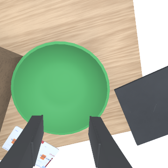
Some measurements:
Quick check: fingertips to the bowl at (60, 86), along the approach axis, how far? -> The bowl at (60, 86) is 8.7 centimetres ahead.
